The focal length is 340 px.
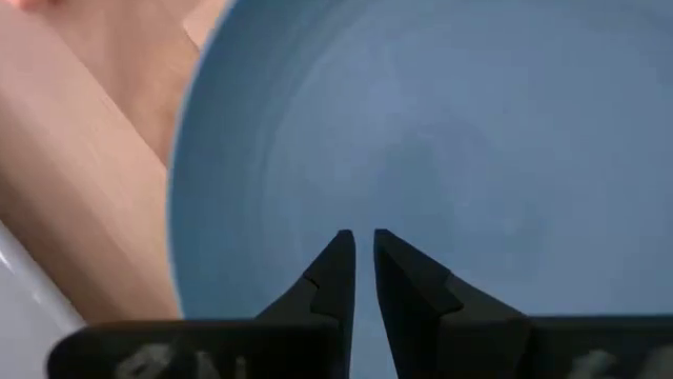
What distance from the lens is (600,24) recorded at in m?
0.121

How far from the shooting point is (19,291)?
16.4cm

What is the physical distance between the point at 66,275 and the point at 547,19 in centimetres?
23.7

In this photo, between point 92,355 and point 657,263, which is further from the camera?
point 657,263

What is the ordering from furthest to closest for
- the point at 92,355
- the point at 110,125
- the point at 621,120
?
the point at 110,125 > the point at 621,120 > the point at 92,355

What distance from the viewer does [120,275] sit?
16.0 centimetres

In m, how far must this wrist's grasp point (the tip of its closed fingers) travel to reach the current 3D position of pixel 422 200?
0.038

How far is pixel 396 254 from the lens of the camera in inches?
3.37

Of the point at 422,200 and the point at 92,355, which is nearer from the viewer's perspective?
the point at 92,355

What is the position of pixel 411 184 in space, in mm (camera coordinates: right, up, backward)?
(30, 1, -135)

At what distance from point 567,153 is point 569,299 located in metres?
0.056

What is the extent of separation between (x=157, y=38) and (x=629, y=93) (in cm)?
18.9

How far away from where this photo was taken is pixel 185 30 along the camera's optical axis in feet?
0.480

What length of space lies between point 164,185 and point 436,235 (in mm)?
121

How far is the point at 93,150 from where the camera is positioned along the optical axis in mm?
158

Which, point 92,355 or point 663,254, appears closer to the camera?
point 92,355

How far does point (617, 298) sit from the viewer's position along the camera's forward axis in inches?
4.96

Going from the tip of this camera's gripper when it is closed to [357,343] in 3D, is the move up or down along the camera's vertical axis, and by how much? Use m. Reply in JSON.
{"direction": "down", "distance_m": 0.047}

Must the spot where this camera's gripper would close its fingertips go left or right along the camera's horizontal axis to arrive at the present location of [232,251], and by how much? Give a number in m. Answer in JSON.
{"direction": "left", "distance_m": 0.052}

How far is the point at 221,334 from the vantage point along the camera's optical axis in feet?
0.109

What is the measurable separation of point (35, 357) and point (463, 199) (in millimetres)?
214

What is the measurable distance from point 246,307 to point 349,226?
0.174ft

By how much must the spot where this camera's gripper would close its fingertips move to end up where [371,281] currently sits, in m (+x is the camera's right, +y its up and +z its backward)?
(0.005, -0.020, -0.030)

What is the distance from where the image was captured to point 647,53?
0.119m

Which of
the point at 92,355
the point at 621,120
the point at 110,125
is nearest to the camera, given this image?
the point at 92,355

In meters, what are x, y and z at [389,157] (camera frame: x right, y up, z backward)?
(0.022, 0.012, -0.136)

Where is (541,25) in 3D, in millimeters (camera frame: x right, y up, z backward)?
(76, 60, -124)
